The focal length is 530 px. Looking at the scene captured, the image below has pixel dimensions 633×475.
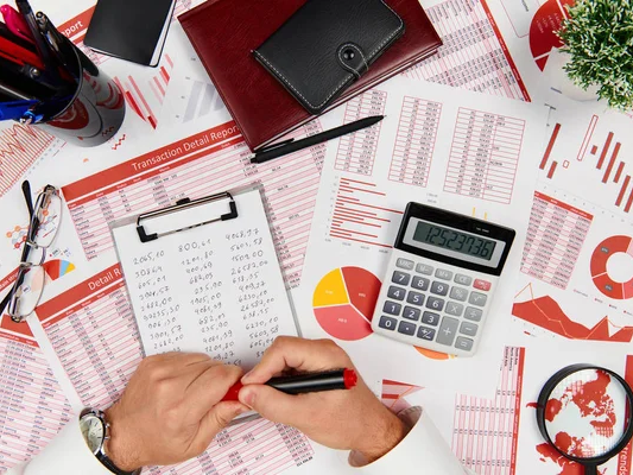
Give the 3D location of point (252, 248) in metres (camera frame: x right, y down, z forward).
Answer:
(-0.10, 0.02, 0.81)

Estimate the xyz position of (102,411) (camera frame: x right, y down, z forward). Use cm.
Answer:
(-33, 27, 80)

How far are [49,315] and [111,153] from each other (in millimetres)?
269

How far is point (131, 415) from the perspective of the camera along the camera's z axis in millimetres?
751

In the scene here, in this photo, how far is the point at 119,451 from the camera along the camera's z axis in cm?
76

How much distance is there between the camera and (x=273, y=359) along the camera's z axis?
0.70 metres

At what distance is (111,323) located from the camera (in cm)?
81

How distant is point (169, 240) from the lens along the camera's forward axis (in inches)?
31.7

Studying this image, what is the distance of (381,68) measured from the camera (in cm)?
79

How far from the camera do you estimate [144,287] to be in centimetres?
80

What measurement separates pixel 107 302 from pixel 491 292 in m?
0.58

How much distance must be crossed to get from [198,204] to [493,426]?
0.57m

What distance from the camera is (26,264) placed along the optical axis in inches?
31.3

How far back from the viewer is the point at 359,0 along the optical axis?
771 millimetres

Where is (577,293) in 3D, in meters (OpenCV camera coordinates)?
(0.40, 0.09, 0.82)

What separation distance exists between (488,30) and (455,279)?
1.30 ft

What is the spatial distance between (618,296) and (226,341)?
0.61 m

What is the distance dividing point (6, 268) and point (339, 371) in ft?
1.79
